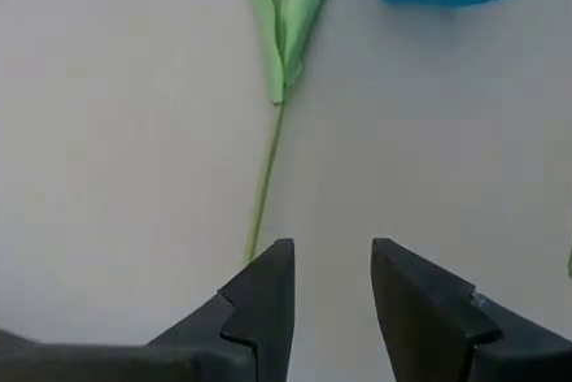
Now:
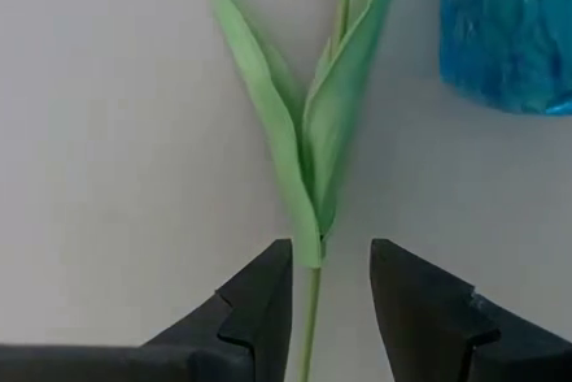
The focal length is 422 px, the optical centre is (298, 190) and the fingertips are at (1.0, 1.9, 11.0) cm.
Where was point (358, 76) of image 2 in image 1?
out of view
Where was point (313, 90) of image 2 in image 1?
out of view
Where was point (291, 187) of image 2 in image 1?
[267, 46]
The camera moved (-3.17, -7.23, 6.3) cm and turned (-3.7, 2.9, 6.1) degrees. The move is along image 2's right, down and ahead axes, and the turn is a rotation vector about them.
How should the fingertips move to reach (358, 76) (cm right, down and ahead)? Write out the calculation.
In image 1: out of view, so can't triangulate
Depth ≈ 13.0 cm
Right of the camera = (x − centre x) × depth ÷ focal length = (358 − 298) × 13.0 ÷ 422 = 1.8 cm
Down from the camera = (y − centre y) × depth ÷ focal length = (76 − 190) × 13.0 ÷ 422 = -3.5 cm
From the fingertips = (right, down, depth) − fingertips = (1.8, -3.5, 13.0) − (1.0, 1.9, 11.0) = (0.8, -5.4, 2.0) cm
Between the fingers? no
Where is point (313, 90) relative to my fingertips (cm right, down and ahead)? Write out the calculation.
In image 1: out of view, so can't triangulate
Depth ≈ 12.9 cm
Right of the camera = (x − centre x) × depth ÷ focal length = (313 − 298) × 12.9 ÷ 422 = 0.5 cm
Down from the camera = (y − centre y) × depth ÷ focal length = (90 − 190) × 12.9 ÷ 422 = -3.1 cm
From the fingertips = (right, down, depth) − fingertips = (0.5, -3.1, 12.9) − (1.0, 1.9, 11.0) = (-0.5, -5.0, 1.9) cm
Between the fingers? no
